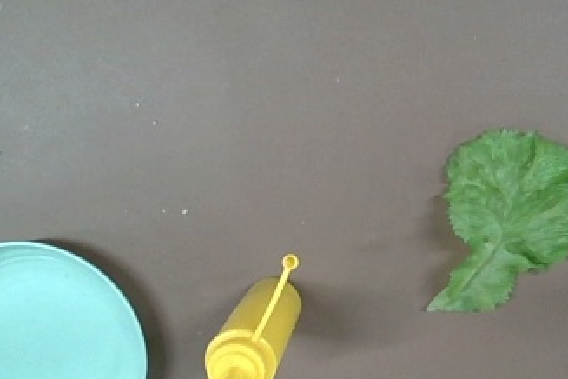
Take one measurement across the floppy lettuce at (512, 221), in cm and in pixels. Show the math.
True size ≈ 14.3 cm
Opposite edges: (501, 305), (524, 133)
Size in pixels = √((524 − 501)² + (305 − 133)²) = 174 px
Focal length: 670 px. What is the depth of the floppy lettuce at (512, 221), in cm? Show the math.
Depth = focal length × true size / size in pixels = 670 × 14.3 / 174 = 55.1 cm
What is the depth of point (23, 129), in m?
0.56
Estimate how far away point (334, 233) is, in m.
0.57
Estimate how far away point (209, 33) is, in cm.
53.7
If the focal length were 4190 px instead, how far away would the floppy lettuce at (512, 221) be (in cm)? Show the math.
Depth = focal length × true size / size in pixels = 4190 × 14.3 / 174 = 344.4 cm
